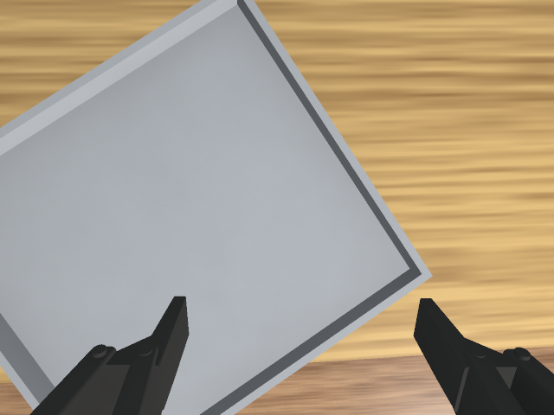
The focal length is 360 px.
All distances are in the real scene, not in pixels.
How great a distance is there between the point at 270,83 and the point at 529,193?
0.543 feet

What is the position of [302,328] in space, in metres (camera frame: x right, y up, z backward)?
(0.014, -0.068, -0.201)

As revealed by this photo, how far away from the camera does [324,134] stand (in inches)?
7.73

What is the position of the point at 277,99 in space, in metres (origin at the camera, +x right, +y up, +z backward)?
(0.000, 0.060, -0.198)

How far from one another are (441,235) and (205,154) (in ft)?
0.472

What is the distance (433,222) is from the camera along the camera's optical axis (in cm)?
20.8

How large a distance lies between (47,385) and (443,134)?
259 millimetres

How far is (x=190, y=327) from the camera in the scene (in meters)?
0.197

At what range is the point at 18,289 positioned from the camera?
0.626ft

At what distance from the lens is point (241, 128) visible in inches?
7.74

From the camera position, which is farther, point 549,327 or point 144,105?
point 549,327

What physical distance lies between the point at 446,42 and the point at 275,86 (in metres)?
0.103

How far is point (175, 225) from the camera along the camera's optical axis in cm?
19.5

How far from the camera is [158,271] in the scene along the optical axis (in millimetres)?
195

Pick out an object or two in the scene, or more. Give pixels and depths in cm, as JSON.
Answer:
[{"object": "tray", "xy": [191, 214], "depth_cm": 19.6}]

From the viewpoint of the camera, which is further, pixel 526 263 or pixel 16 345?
pixel 526 263

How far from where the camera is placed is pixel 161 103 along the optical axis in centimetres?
19.4
